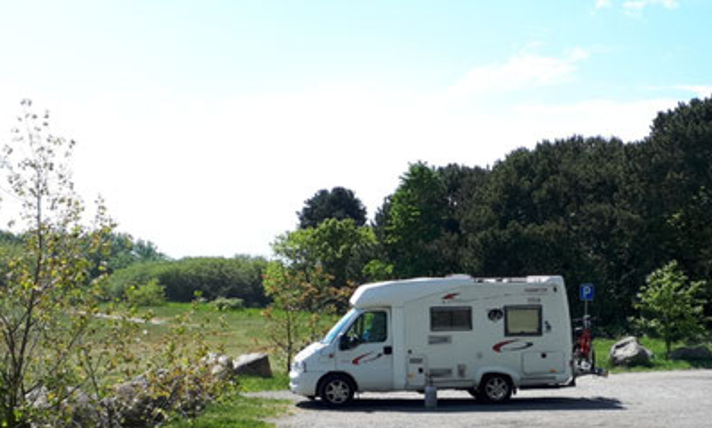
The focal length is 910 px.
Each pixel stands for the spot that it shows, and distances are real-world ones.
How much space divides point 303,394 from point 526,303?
5.32m

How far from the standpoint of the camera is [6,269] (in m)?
11.5

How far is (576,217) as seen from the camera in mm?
48165

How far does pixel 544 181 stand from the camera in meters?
50.9

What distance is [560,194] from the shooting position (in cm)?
4984

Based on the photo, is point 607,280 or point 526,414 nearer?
point 526,414

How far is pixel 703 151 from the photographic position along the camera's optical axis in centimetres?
4486

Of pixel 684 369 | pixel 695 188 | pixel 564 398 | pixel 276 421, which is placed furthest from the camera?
pixel 695 188

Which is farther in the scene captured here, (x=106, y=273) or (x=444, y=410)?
(x=444, y=410)

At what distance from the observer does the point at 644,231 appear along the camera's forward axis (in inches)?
1756

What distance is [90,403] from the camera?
1214 centimetres

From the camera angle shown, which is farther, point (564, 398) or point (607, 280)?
point (607, 280)

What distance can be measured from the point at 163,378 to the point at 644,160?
3863 cm

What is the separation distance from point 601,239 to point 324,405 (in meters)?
30.5

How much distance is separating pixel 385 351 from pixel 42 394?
9.41 m

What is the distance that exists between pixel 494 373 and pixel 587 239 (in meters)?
28.7

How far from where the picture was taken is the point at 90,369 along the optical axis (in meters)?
11.8

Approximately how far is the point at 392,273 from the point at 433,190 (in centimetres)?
727

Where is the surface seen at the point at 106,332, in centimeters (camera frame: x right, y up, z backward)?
(-320, -152, -1185)

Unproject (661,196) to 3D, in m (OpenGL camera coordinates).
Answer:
(15.05, 0.88, -44.58)

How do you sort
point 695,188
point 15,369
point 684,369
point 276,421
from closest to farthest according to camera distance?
point 15,369 → point 276,421 → point 684,369 → point 695,188

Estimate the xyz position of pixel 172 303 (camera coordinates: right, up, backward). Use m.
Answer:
(-15.92, -7.79, -80.07)

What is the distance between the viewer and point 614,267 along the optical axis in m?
45.8
